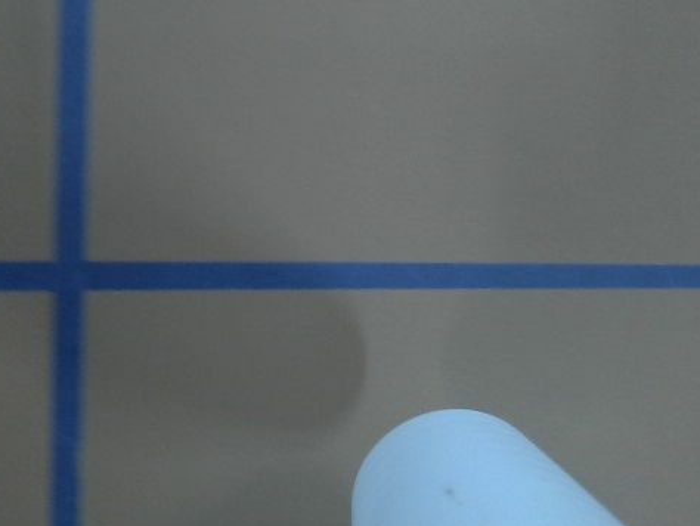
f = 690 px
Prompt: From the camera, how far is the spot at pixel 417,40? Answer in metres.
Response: about 0.253 metres

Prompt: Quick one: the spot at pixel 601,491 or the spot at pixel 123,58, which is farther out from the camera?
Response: the spot at pixel 601,491

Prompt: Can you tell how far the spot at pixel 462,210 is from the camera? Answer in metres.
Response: about 0.263 metres

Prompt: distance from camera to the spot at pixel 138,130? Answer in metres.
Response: about 0.228 metres

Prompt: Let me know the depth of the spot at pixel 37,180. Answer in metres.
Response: about 0.220 metres

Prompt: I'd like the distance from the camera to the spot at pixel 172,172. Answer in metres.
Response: about 0.232 metres

